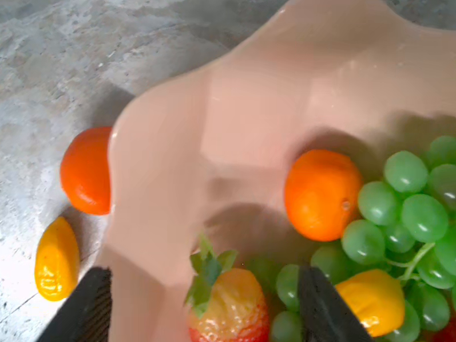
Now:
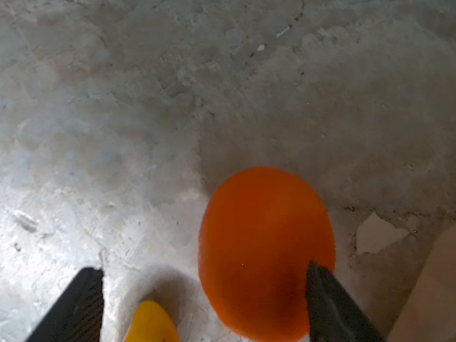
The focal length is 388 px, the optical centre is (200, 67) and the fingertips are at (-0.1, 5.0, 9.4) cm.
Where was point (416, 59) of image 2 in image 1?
[196, 55]
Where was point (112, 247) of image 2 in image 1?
[37, 187]
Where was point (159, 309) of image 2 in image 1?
[63, 220]
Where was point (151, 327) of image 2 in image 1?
[55, 228]
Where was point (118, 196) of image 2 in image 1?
[36, 157]
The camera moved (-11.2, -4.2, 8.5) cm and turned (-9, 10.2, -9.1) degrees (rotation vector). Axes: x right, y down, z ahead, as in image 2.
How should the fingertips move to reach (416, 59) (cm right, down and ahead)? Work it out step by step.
In image 1: (196, 55)
Lens distortion: small
With the camera's turn undone = (196, 55) rotated by (9, -10.2, 9.1) degrees = (133, -14)
Shift in x = 133 - 416 = -283 px
Pixels from centre = 133 - 200 = -67 px
Depth = (focal length * move right - pixels from centre * move ahead) / shift = (388 * (-11.2) - (-67) * 8.5) / (-283) = (-4345.6 - (-569.5)) / (-283) = -3776.1 / (-283) = 13.3 cm
Right of the camera = (x - centre x) * depth / focal length = (416 - 200) * 13.3 / 388 = 7.4 cm
Down from the camera = (y - centre y) * depth / focal length = (59 - 67) * 13.3 / 388 = -0.3 cm
From the fingertips = (right, down, depth) - fingertips = (7.4, -0.3, 13.3) - (-0.1, 5.0, 9.4) = (7.5, -5.3, 3.9) cm
Between the fingers? no
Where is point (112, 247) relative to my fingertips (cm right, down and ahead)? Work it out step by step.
In image 1: (37, 187)
Lens distortion: small
With the camera's turn undone = (37, 187) rotated by (9, -10.2, 9.1) degrees = (-59, 97)
Shift in x = -59 - 112 = -171 px
Pixels from centre = -59 - 200 = -259 px
Depth = (focal length * move right - pixels from centre * move ahead) / shift = (388 * (-11.2) - (-259) * 8.5) / (-171) = (-4345.6 - (-2201.5)) / (-171) = -2144.1 / (-171) = 12.5 cm
Right of the camera ≈ -2.9 cm
Down from the camera ≈ 5.5 cm
From the fingertips = (right, down, depth) - fingertips = (-2.9, 5.5, 12.5) - (-0.1, 5.0, 9.4) = (-2.8, 0.5, 3.1) cm
Between the fingers? no
